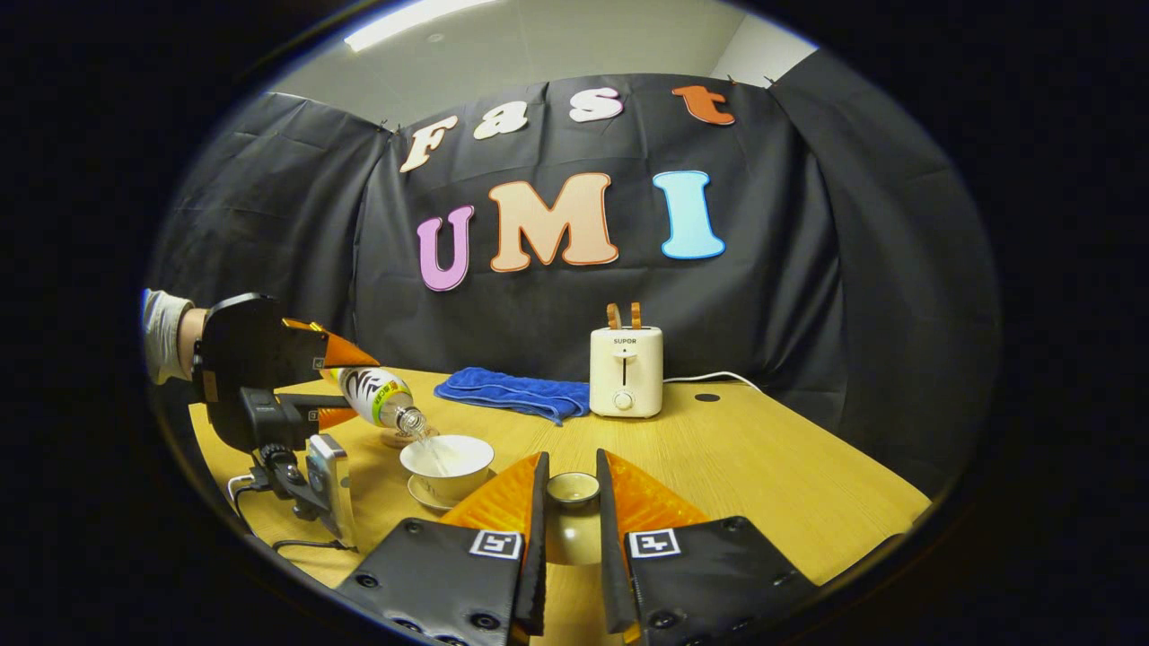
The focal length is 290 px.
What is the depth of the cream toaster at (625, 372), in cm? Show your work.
Physical size ~ 12.9 cm
Opposite edges: (590, 372), (662, 372)
Apparent size = 662 - 590 = 72 px
Depth = focal length * physical size / apparent size = 290 * 12.9 / 72 = 52.0 cm
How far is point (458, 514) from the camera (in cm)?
7.5
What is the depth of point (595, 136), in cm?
81.5
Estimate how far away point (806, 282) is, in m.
0.550
